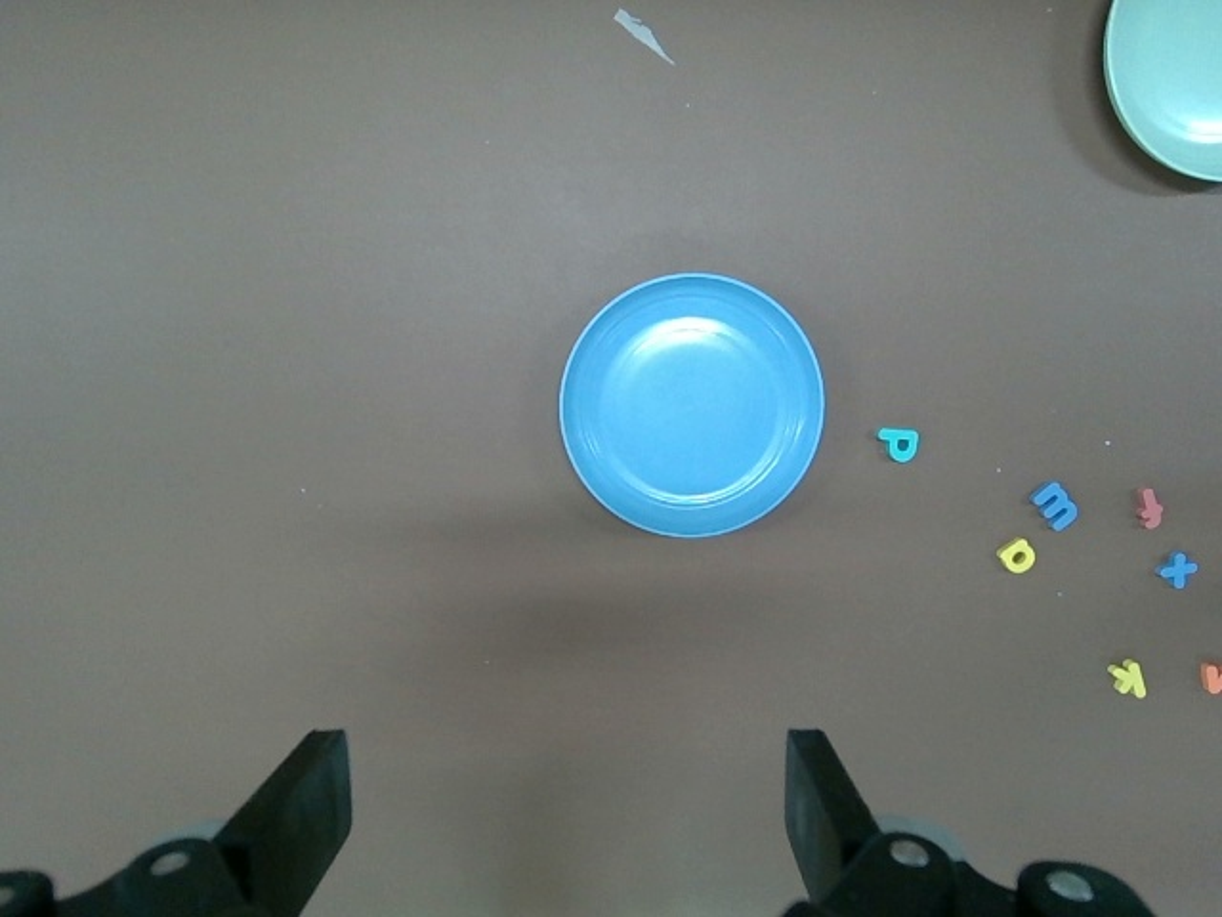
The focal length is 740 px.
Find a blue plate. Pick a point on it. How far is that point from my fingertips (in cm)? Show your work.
Where the fingertips would meet: pixel (570, 746), depth ~ 16.4 cm
Blue plate: pixel (692, 405), depth ~ 57.0 cm
Ahead = object depth - fingertip depth = 57.0 - 16.4 = 40.6 cm
Right of the fingertips ~ 6.8 cm
Down from the fingertips ~ -10.9 cm
Distance = sqrt(ahead**2 + right**2 + down**2) = sqrt(40.6**2 + 6.8**2 + (-10.9)**2) = 42.6 cm
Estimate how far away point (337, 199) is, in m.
0.547
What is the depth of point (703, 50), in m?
0.532
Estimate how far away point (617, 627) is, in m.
0.604
